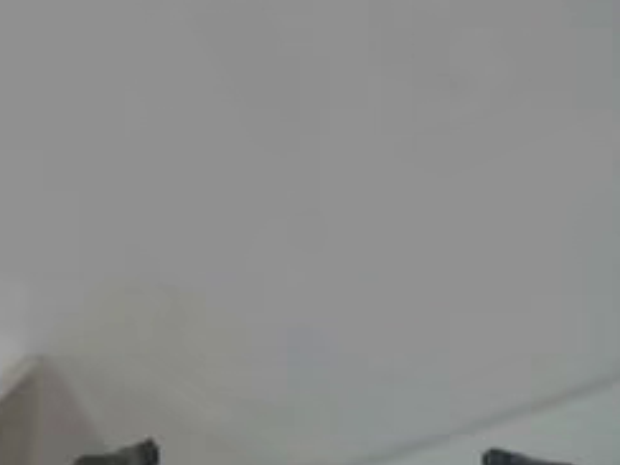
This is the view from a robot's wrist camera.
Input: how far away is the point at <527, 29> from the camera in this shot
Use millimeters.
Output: 689
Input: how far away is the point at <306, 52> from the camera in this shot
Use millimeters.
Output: 699
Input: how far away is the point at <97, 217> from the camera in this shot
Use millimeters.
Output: 730
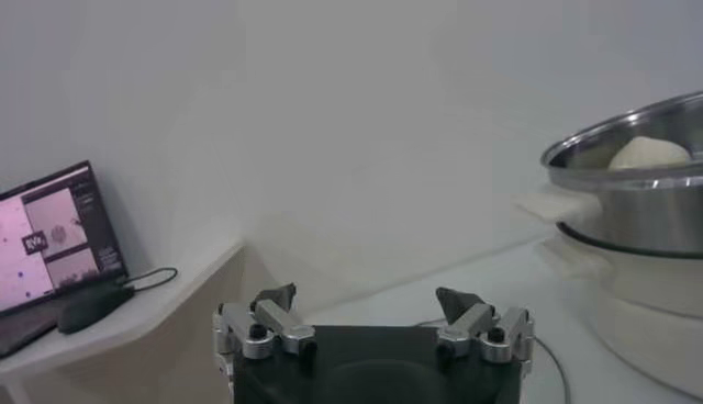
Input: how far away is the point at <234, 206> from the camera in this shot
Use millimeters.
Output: 746
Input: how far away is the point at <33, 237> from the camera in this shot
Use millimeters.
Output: 753
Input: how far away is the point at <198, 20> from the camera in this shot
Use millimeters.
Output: 670
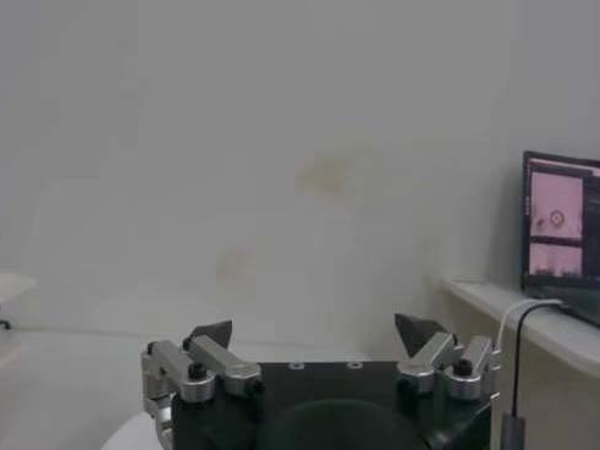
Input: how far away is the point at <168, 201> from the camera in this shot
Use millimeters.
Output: 672
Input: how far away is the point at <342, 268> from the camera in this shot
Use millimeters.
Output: 726
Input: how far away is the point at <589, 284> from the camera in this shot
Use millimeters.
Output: 702
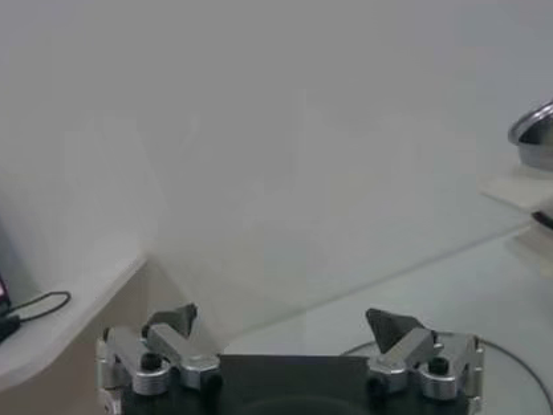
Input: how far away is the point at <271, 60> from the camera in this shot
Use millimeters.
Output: 674
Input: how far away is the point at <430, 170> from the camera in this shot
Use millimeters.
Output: 699
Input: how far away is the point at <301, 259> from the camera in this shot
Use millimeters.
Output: 741
